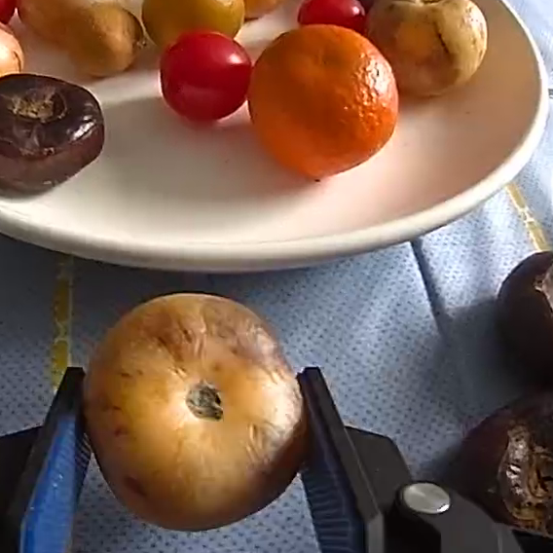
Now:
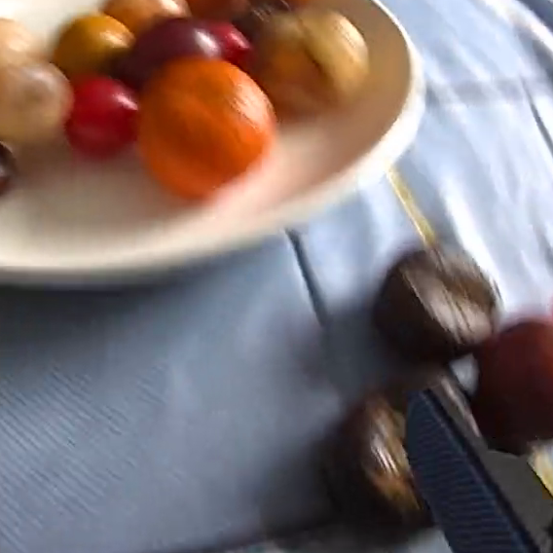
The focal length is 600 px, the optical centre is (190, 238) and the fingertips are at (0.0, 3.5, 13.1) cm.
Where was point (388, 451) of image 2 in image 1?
[525, 479]
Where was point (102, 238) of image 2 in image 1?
[205, 214]
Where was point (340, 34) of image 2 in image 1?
[468, 14]
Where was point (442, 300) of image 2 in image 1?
out of view
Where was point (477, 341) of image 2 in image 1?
out of view
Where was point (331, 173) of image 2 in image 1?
[457, 166]
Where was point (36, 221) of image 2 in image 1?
[127, 189]
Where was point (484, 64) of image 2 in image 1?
out of view
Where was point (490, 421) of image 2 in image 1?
out of view
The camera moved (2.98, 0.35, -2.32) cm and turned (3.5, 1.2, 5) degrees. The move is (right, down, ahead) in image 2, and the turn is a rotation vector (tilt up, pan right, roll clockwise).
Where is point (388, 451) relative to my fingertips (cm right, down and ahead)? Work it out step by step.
Match in image 1: (525, 479)
Lens distortion: too large to triangulate
Depth by eye ≈ 13.3 cm
Right of the camera ≈ 4.8 cm
Down from the camera ≈ 5.2 cm
From the fingertips = (right, down, depth) − fingertips = (4.8, 5.2, 13.3) − (0.0, 3.5, 13.1) = (4.8, 1.7, 0.2) cm
Would closing now pinch that exact spot? maybe
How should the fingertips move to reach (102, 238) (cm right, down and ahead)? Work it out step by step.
Match in image 1: (205, 214)
Lens distortion: small
Without the rotation = (205, 214) rotated by (-3.5, -1.2, -5) degrees = (192, 250)
Shift in x = 192 − 102 = 90 px
Pixels from centre = 192 − 190 = 2 px
Depth = (focal length × move right − pixels from centre × move ahead) / shift = (600 × 2.98 − 2 × (-2.32)) / 90 = (1788 − (-4.64)) / 90 = 1792.64 / 90 = 19.9 cm
Right of the camera = (x − centre x) × depth / focal length = (102 − 190) × 19.9 / 600 = -2.9 cm
Down from the camera = (y − centre y) × depth / focal length = (238 − 238) × 19.9 / 600 = 0.0 cm
From the fingertips = (right, down, depth) − fingertips = (-2.9, 0.0, 19.9) − (0.0, 3.5, 13.1) = (-2.9, -3.5, 6.8) cm
Would closing now pinch that exact spot? no
